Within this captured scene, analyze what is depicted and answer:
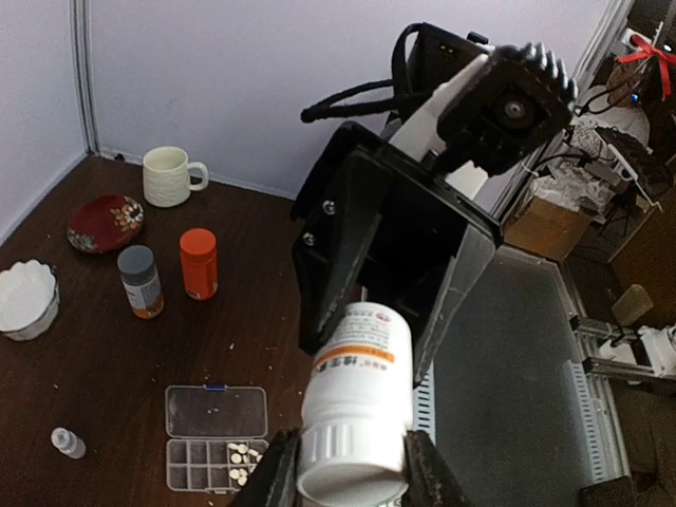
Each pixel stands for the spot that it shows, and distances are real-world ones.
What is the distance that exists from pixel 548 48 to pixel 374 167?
0.628 metres

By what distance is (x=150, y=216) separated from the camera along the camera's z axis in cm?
60.8

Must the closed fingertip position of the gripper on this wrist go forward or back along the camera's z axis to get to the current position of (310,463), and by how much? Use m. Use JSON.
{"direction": "back", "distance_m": 0.019}

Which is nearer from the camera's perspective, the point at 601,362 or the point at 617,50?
the point at 617,50

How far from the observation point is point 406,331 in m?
0.118

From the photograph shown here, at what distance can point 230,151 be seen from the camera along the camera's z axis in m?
0.737

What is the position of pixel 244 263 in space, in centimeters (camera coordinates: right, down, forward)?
(-17.8, -0.1, 59.5)

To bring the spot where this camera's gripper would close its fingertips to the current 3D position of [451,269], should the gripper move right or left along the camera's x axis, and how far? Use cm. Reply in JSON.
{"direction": "right", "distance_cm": 4.0}

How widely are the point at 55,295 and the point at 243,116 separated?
1.628 feet

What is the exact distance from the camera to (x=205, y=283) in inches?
19.48

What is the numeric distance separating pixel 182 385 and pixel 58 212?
0.463m

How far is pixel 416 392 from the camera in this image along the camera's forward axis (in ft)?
1.674

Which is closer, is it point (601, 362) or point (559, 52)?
point (559, 52)

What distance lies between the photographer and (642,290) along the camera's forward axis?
1918mm

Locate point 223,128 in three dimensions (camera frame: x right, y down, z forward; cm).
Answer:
(-26.9, -29.3, 69.8)

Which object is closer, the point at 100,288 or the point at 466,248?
the point at 466,248

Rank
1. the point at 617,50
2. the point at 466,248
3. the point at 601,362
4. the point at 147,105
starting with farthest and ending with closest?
the point at 147,105 → the point at 601,362 → the point at 617,50 → the point at 466,248

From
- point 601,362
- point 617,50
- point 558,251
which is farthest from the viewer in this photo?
point 558,251

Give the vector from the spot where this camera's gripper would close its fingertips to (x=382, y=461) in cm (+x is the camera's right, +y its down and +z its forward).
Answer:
(0.7, -0.8, -2.0)

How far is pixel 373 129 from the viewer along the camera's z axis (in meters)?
0.686

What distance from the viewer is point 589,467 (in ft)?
1.532

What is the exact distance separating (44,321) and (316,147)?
0.599m

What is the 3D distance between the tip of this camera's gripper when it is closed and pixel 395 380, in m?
0.024

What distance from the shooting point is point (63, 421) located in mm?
331

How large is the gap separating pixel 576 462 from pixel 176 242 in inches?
32.07

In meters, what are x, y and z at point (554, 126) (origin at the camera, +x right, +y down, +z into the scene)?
(0.073, -0.049, 0.105)

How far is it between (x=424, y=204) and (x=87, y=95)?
2.904ft
